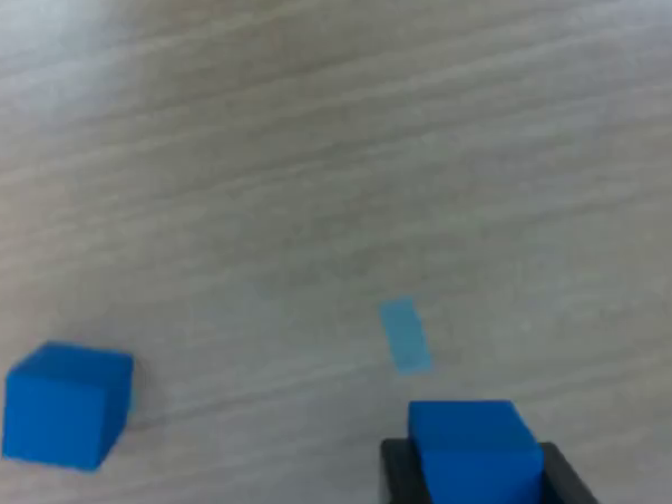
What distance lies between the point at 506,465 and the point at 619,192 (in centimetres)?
8.7

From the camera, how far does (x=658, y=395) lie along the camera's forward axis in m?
0.205

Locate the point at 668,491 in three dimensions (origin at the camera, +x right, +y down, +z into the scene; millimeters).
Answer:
(102, 74, 213)

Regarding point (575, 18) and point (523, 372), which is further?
point (523, 372)

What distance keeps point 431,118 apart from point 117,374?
0.110 meters

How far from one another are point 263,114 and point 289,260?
1.63 inches

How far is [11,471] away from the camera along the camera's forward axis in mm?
211

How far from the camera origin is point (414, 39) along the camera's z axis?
179 mm

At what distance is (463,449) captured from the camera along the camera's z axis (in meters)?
0.145

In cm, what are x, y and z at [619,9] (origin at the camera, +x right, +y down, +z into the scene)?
(7.3, -6.2, 17.7)

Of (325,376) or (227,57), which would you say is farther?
(325,376)

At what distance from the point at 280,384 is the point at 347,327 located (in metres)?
0.027

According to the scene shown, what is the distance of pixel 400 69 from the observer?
0.180 meters

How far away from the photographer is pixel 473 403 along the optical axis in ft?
0.551

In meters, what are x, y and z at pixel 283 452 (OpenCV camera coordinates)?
(-0.016, 0.061, 0.209)

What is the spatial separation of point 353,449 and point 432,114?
10.3 centimetres

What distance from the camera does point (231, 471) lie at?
0.692 feet

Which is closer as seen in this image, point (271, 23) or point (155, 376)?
point (271, 23)

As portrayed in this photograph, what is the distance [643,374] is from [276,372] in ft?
0.354

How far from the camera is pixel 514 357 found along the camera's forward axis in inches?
7.93

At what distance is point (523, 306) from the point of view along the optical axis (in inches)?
7.77
